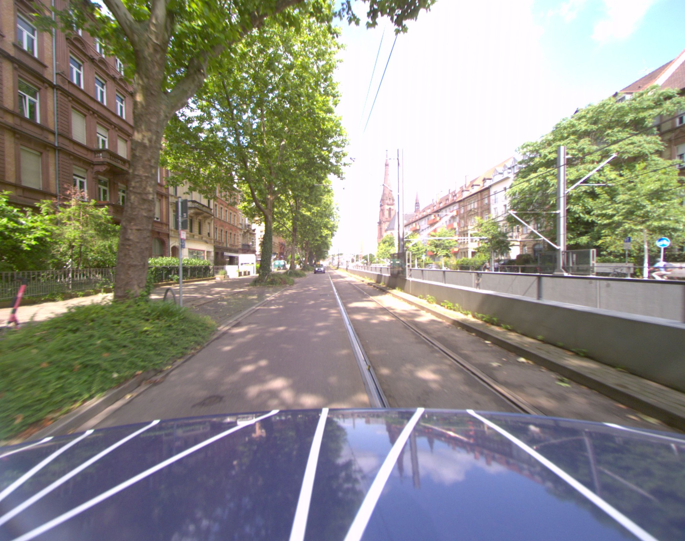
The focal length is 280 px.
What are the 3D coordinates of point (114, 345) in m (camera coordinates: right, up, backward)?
(-3.44, -1.12, -4.03)

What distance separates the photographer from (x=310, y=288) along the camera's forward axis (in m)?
18.6

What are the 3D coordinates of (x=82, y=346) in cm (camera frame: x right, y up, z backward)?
(-370, -108, -379)

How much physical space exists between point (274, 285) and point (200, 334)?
13.4 metres

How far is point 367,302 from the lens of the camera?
38.3 ft

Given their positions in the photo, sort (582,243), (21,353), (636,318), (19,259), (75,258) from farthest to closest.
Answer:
1. (582,243)
2. (75,258)
3. (636,318)
4. (19,259)
5. (21,353)

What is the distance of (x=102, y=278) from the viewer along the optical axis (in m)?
13.6

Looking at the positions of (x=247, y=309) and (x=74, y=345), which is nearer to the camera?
(x=74, y=345)

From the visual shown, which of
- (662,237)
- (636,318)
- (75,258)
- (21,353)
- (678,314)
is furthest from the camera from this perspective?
(662,237)

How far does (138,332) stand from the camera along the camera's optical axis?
4637 mm

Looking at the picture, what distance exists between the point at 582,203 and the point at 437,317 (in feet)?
83.2

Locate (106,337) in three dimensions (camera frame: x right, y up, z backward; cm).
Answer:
(-361, -102, -408)

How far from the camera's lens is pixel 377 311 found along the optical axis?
9819 millimetres

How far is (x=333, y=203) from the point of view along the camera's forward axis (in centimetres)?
6595

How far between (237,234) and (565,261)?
47835 millimetres

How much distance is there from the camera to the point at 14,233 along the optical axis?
8.96 meters

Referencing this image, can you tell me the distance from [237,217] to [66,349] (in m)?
50.5

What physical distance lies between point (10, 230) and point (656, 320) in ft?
73.5

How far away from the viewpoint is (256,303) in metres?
11.9

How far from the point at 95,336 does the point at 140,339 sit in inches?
26.7

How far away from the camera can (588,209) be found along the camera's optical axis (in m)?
25.5

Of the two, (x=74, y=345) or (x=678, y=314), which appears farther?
(x=678, y=314)

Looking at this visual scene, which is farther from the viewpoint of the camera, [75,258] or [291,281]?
[291,281]
